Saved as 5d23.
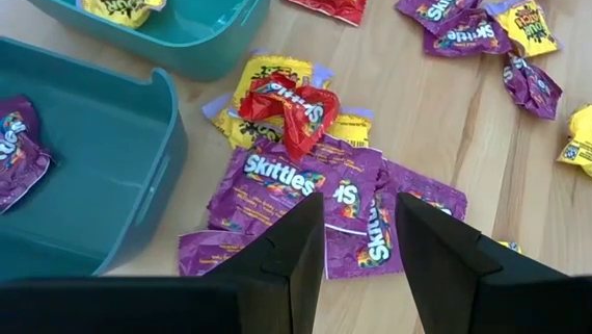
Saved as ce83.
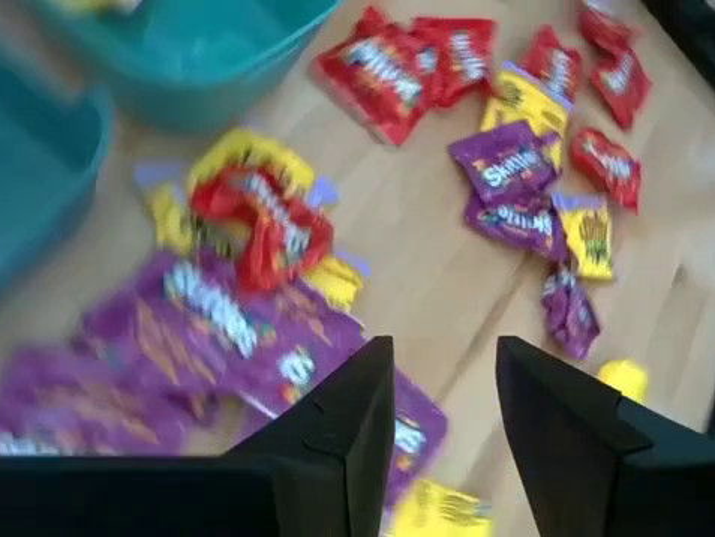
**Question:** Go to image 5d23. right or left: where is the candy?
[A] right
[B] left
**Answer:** [A] right

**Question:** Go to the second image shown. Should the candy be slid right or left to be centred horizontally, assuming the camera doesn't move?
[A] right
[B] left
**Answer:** [B] left

